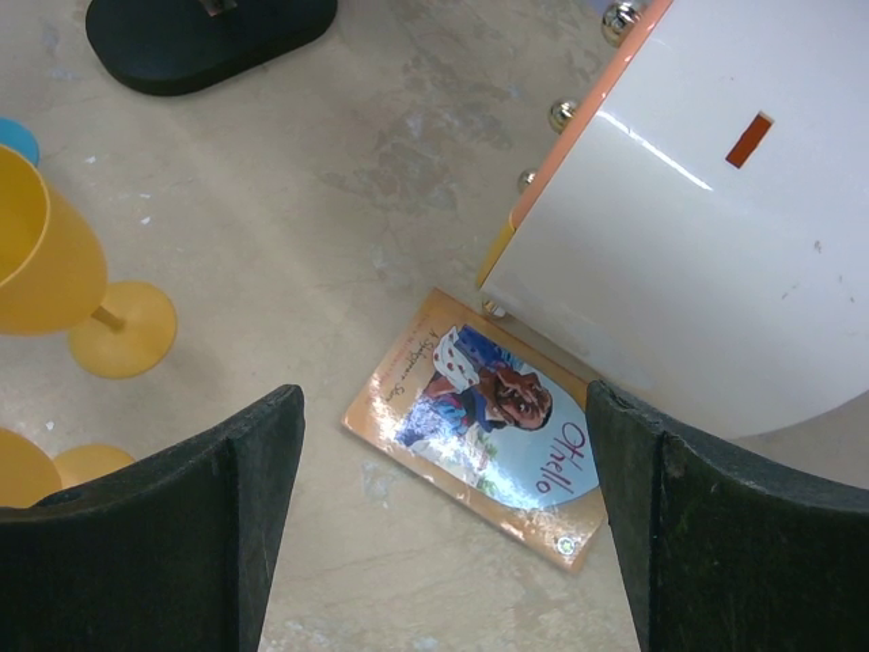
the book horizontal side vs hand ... right
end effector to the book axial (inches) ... 5
